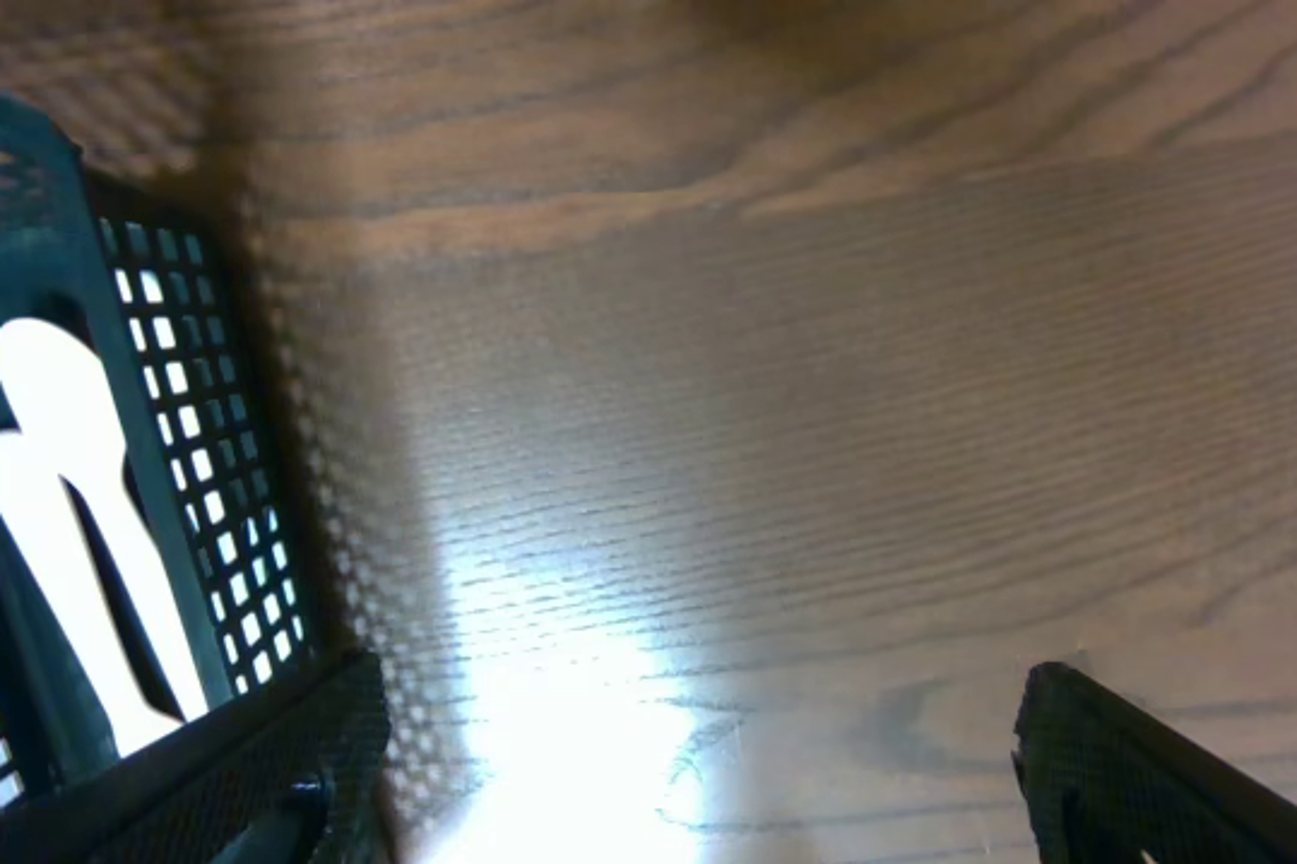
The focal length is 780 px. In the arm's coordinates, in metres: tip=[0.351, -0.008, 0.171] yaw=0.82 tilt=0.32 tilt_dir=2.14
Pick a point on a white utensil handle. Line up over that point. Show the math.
White utensil handle: at (20, 480)
Going straight down, the gripper lands at: (655, 465)
Error right in the picture ~ -0.205 m
Error up in the picture ~ -0.002 m
Picture right, in the arm's axes = (cos(yaw), sin(yaw)) = (cos(0.82), sin(0.82)) = (0.682, 0.731)
Picture up, in the arm's axes = (-sin(yaw), cos(yaw)) = (-0.731, 0.682)
Move = error right * picture right + error up * picture up = -0.205 * (0.682, 0.731) + (-0.002) * (-0.731, 0.682) = (-0.138, -0.151) m
New position = tip + move = (0.351, -0.008) + (-0.138, -0.151) = (0.213, -0.159) m
Length of the move = sqrt((-0.138)**2 + (-0.151)**2) = 0.205 m
Already lined up (within 0.02 m)? 0.205 >= 0.02, so no
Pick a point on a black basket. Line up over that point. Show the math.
Black basket: at (25, 732)
Going straight down, the gripper lands at: (655, 465)
Error right in the picture ~ -0.213 m
Error up in the picture ~ -0.089 m
Picture right, in the arm's axes = (cos(yaw), sin(yaw)) = (cos(0.82), sin(0.82)) = (0.682, 0.731)
Picture up, in the arm's axes = (-sin(yaw), cos(yaw)) = (-0.731, 0.682)
Move = error right * picture right + error up * picture up = -0.213 * (0.682, 0.731) + (-0.089) * (-0.731, 0.682) = (-0.080, -0.216) m
New position = tip + move = (0.351, -0.008) + (-0.080, -0.216) = (0.271, -0.224) m
Length of the move = sqrt((-0.080)**2 + (-0.216)**2) = 0.230 m
Already lined up (within 0.02 m)? 0.230 >= 0.02, so no
